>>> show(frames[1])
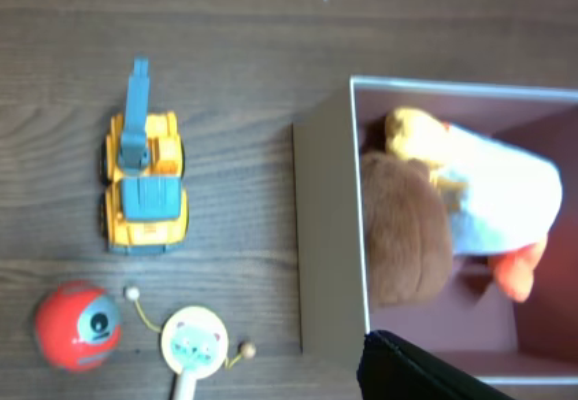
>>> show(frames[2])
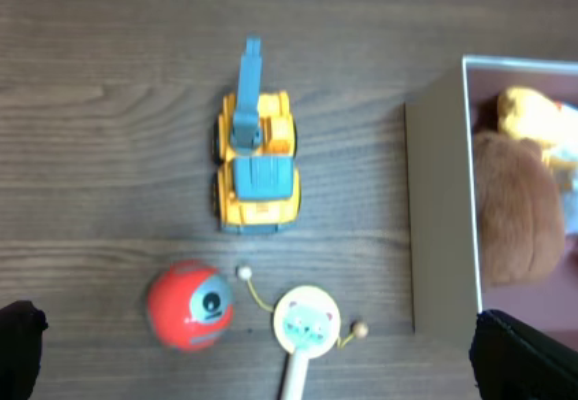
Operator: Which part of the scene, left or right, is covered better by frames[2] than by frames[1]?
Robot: left
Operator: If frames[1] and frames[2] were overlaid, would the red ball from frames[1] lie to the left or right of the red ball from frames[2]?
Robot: left
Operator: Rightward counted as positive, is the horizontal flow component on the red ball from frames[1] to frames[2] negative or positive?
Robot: positive
